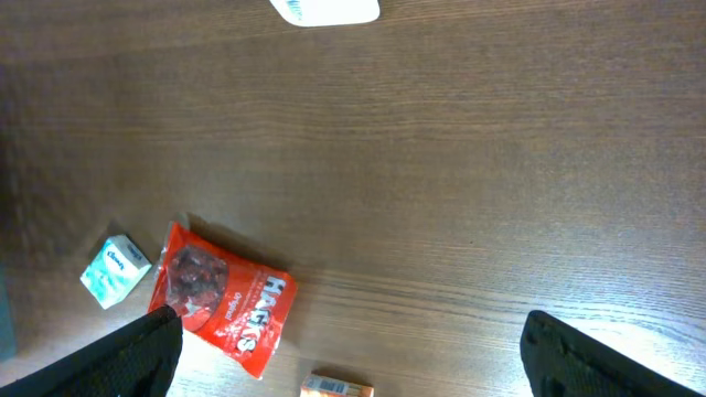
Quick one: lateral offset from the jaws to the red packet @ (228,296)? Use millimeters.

125 mm left

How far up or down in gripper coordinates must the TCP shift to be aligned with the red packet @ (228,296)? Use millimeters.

173 mm down

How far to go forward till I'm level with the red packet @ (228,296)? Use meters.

about 0.218 m

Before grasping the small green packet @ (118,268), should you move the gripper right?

no

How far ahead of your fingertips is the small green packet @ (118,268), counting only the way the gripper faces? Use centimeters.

about 26.3 cm

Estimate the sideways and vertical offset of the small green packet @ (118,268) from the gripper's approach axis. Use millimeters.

267 mm left, then 172 mm down

